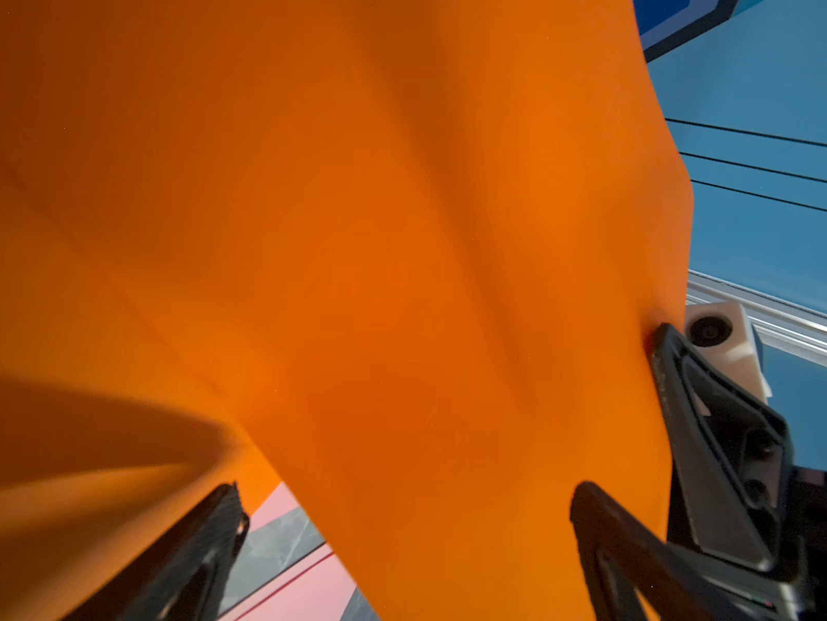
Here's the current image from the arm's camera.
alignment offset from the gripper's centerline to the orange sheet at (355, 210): Left: 0.5 inches and up: 2.7 inches.
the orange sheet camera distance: 3.5 inches.
